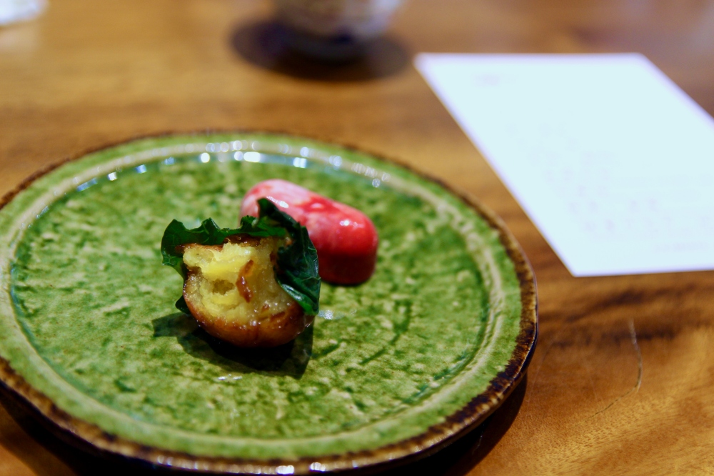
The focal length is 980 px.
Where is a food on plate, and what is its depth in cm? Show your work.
Position in the image: (247, 277)
Edges: (161, 246), (317, 303)
Span in pixels = sqrt((317 - 161)^2 + (303 - 246)^2) = 166 px
True span: about 4.5 cm
Depth = focal length * true span / span in pixels = 980 * 4.5 / 166 = 26.6 cm
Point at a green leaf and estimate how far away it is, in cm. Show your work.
Position in the image: (261, 226)
Edges: (164, 231), (317, 264)
Span in pixels = sqrt((317 - 164)^2 + (264 - 231)^2) = 157 px
True span: about 4.3 cm
Depth = focal length * true span / span in pixels = 980 * 4.3 / 157 = 26.8 cm
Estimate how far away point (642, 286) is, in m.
0.34
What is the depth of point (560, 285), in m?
0.33
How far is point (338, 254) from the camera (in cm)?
29.9
